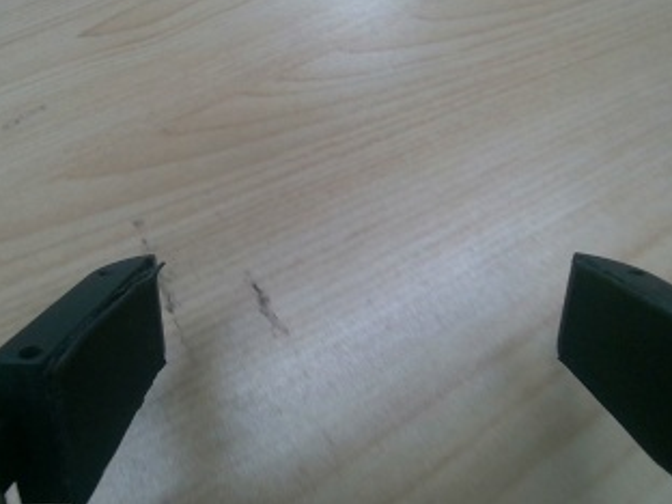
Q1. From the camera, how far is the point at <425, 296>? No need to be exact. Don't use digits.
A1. Twelve centimetres

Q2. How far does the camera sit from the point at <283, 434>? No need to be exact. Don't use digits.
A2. Ten centimetres

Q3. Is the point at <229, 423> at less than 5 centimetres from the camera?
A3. Nope

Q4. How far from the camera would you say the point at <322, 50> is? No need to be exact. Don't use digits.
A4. Fifteen centimetres

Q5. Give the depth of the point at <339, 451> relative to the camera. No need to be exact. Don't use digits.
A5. Ten centimetres

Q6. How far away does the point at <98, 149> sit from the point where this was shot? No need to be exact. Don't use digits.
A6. Thirteen centimetres

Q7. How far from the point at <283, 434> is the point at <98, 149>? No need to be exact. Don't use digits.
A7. Ten centimetres

